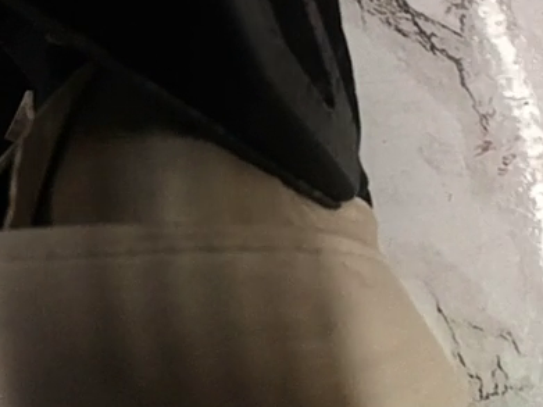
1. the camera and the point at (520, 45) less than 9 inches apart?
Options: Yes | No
Yes
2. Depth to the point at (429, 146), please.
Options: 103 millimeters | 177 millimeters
103 millimeters
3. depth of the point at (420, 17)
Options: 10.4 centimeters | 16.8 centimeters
10.4 centimeters
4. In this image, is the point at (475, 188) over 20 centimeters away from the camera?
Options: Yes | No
No
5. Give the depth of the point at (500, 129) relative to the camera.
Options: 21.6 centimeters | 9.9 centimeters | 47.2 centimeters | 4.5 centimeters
9.9 centimeters
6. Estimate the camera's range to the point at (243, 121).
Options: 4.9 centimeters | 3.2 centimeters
4.9 centimeters
